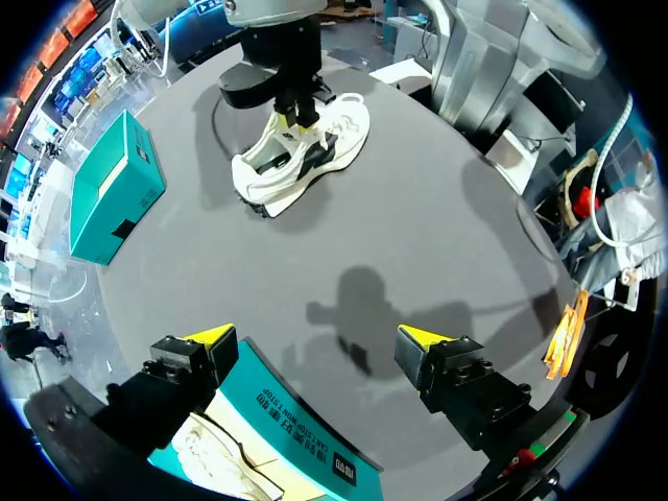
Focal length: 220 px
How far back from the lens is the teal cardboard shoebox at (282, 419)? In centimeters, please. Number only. 22.6
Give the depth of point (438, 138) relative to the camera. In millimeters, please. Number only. 396
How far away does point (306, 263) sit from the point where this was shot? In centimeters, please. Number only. 35.2
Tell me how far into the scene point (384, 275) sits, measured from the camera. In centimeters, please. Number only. 34.0
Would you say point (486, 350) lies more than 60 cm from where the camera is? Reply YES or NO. NO
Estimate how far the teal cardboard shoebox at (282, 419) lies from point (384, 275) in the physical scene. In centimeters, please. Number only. 26.4
